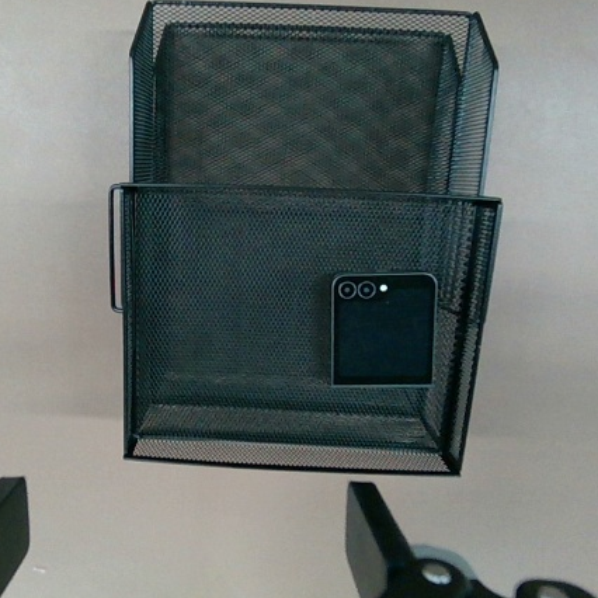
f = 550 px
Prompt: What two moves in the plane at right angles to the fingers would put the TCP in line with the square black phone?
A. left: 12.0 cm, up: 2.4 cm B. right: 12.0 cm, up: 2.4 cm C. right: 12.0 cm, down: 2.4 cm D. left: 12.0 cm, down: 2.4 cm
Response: B. right: 12.0 cm, up: 2.4 cm

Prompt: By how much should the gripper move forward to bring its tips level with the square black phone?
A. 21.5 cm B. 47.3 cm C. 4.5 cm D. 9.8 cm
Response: A. 21.5 cm

